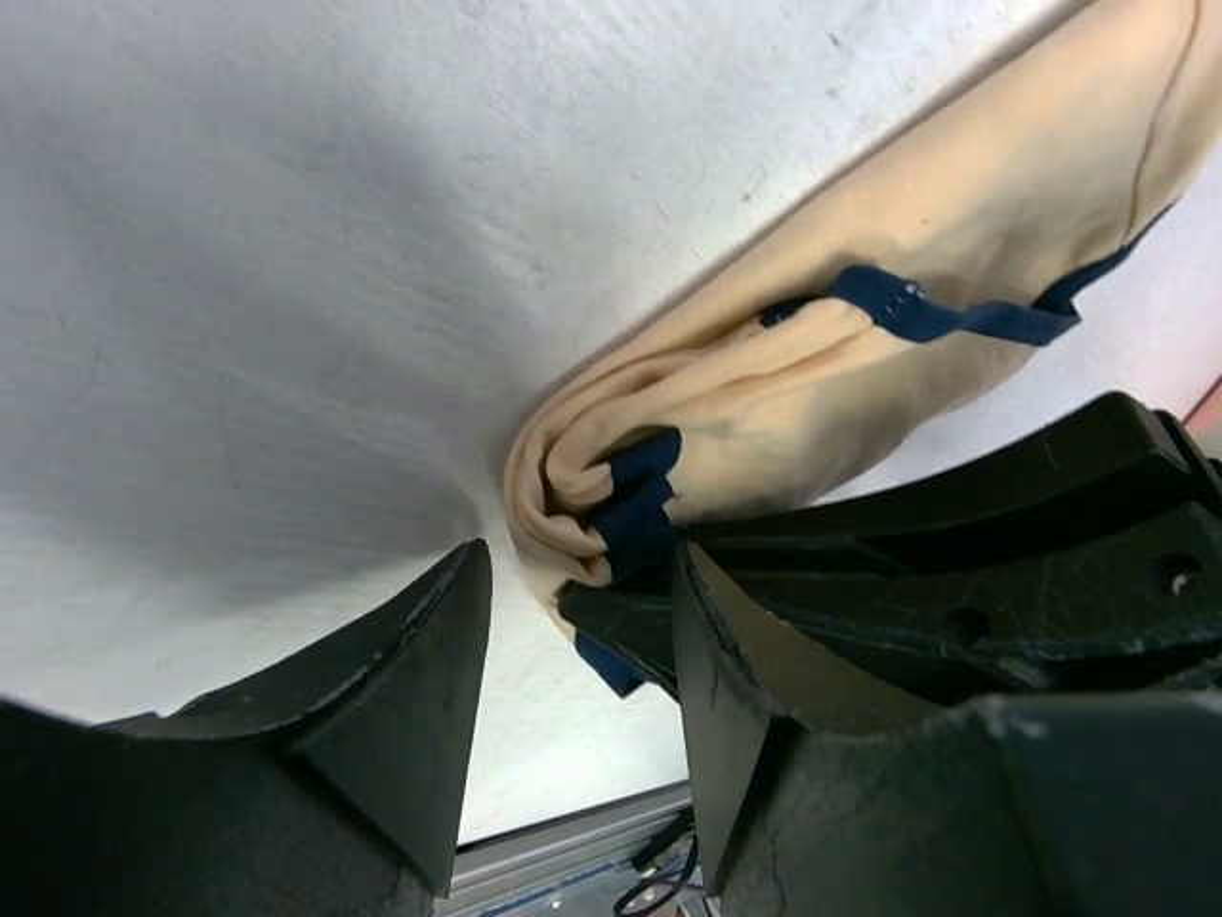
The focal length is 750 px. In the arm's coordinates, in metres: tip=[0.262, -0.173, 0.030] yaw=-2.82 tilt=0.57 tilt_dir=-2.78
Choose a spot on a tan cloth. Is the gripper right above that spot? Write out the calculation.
Tan cloth: at (1037, 172)
Going straight down, the gripper lands at: (581, 553)
Error right in the image ≈ 0.113 m
Error up in the image ≈ 0.047 m
Image right, in the arm's axes = (cos(yaw), sin(yaw)) = (cos(-2.82), sin(-2.82)) = (-0.949, -0.316)
Image up, in the arm's axes = (-sin(yaw), cos(yaw)) = (0.316, -0.949)
Move = error right * image right + error up * image up = 0.113 * (-0.949, -0.316) + 0.047 * (0.316, -0.949) = (-0.092, -0.080) m
Target = tip + move = (0.262, -0.173) + (-0.092, -0.080) = (0.170, -0.253) m
Distance to move = sqrt((-0.092)^2 + (-0.080)^2) = 0.122 m
Lined up (within 0.02 m)? 0.122 >= 0.02, so no
